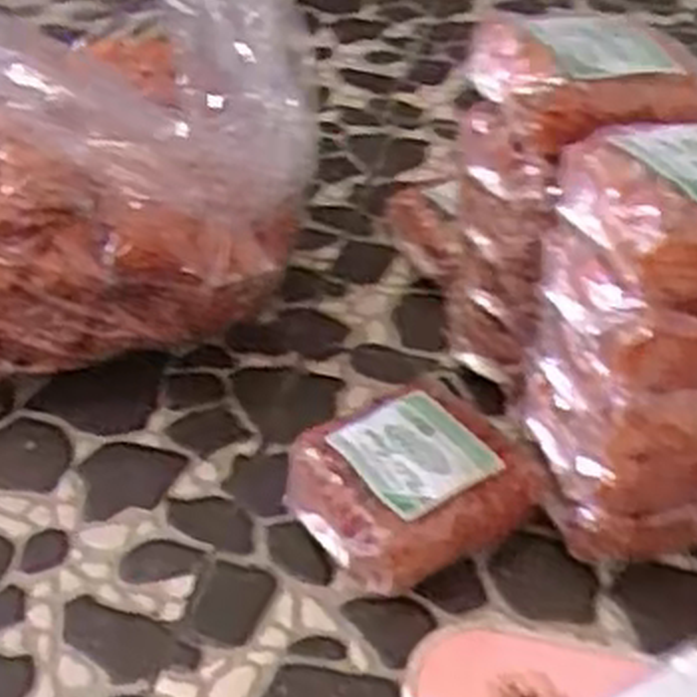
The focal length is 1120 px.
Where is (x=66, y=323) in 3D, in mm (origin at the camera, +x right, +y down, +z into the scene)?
(-208, -18, 821)

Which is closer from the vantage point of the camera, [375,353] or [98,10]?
[375,353]

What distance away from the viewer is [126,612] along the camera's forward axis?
74.3cm

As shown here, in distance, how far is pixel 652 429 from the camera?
695 millimetres

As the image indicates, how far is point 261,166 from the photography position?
79.4 centimetres

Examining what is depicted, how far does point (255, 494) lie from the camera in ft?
2.683

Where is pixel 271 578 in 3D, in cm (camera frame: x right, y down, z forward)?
(-5.2, 15.5, 76.9)

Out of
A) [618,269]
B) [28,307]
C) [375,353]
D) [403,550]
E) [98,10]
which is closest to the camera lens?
[618,269]

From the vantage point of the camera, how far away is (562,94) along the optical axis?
717 mm

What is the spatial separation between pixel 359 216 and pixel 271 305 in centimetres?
15.2

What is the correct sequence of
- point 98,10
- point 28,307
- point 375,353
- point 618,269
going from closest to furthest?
point 618,269 → point 28,307 → point 375,353 → point 98,10

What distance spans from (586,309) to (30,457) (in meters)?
0.417

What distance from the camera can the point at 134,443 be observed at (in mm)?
841

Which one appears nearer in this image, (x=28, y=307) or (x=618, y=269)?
(x=618, y=269)

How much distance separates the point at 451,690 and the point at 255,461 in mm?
241

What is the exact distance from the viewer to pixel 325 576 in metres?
0.769

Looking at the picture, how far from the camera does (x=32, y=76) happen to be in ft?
2.345

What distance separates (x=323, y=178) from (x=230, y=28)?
286 mm

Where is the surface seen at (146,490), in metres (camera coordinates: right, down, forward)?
(-0.148, 0.104, 0.824)

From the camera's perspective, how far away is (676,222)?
24.14 inches

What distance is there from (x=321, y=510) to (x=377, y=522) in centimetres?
4.3

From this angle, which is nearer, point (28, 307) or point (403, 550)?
point (403, 550)

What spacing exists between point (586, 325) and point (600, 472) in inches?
4.31
